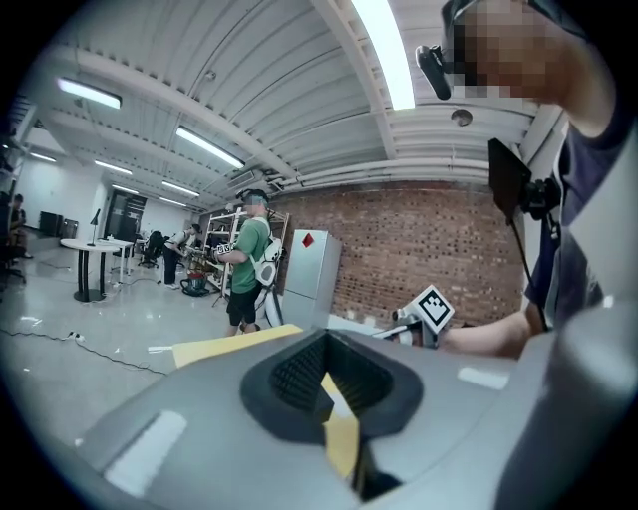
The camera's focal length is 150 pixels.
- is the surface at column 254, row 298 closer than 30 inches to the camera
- nope
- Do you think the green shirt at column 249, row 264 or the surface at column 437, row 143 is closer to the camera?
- Should be the green shirt at column 249, row 264.
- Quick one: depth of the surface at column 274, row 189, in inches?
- 120.8 inches, roughly.
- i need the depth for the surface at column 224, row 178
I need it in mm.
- About 3323 millimeters.
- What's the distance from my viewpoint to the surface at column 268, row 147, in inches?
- That's 81.8 inches.
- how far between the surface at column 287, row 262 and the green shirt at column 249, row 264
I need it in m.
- Somewhere around 1.689 meters.
